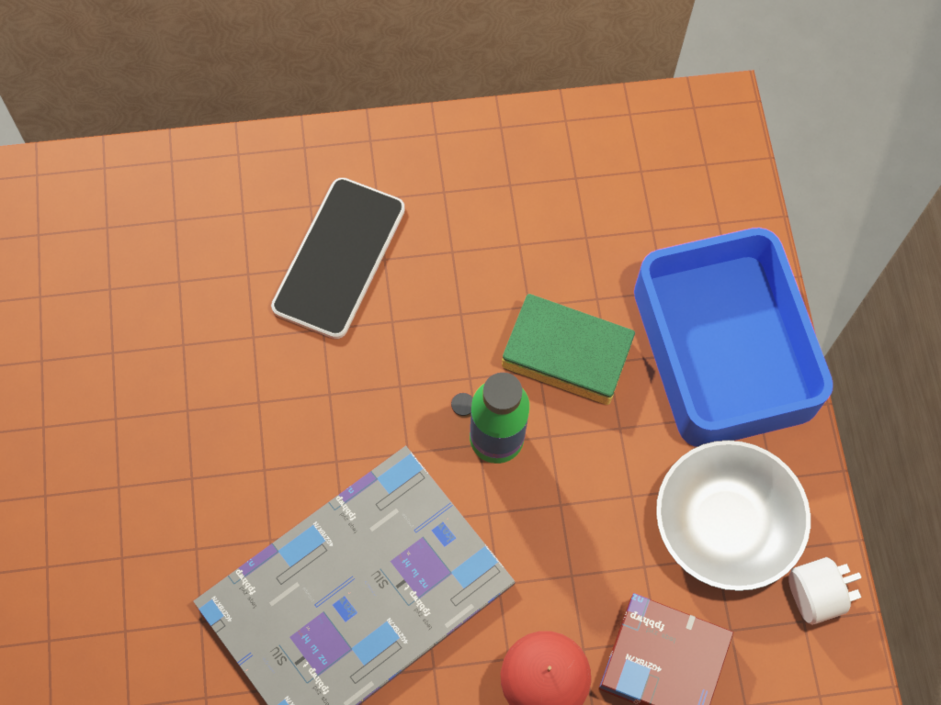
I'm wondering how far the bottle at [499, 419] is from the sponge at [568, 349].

0.13 metres

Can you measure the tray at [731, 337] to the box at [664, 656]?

0.29 metres or so.

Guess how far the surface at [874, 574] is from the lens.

Looks like 2.06 metres.

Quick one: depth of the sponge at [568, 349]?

Maybe 1.23 metres.

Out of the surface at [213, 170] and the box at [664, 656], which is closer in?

The box at [664, 656].

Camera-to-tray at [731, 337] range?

Its depth is about 1.26 metres.

